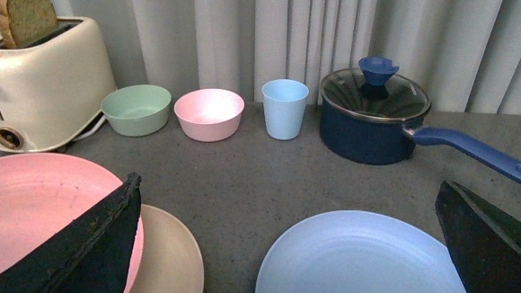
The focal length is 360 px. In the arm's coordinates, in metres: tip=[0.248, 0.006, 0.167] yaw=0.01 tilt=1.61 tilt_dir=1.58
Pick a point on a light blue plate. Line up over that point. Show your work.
Light blue plate: pixel (342, 265)
Spot straight below the gripper: below the image
Error right in the image ≈ 0.078 m
Error up in the image ≈ 0.184 m
Image right, in the arm's axes = (cos(yaw), sin(yaw)) = (cos(0.01), sin(0.01)) = (1.000, 0.010)
Image up, in the arm's axes = (-sin(yaw), cos(yaw)) = (-0.010, 1.000)
Move = error right · image right + error up · image up = 0.078 · (1.000, 0.010) + 0.184 · (-0.010, 1.000) = (0.076, 0.185) m
Target = tip + move = (0.248, 0.006) + (0.076, 0.185) = (0.324, 0.191) m
Distance to move = √(0.076² + 0.185²) = 0.200 m
Lined up before the move (within 0.02 m)? 0.200 ≥ 0.02, so no
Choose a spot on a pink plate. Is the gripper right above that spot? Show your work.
Pink plate: pixel (25, 196)
Spot straight below the gripper: below the image
Error right in the image ≈ -0.280 m
Error up in the image ≈ 0.234 m
Image right, in the arm's axes = (cos(yaw), sin(yaw)) = (cos(0.01), sin(0.01)) = (1.000, 0.010)
Image up, in the arm's axes = (-sin(yaw), cos(yaw)) = (-0.010, 1.000)
Move = error right · image right + error up · image up = -0.280 · (1.000, 0.010) + 0.234 · (-0.010, 1.000) = (-0.282, 0.231) m
Target = tip + move = (0.248, 0.006) + (-0.282, 0.231) = (-0.034, 0.237) m
Distance to move = √((-0.282)² + 0.231²) = 0.365 m
Lined up (within 0.02 m)? 0.365 ≥ 0.02, so no
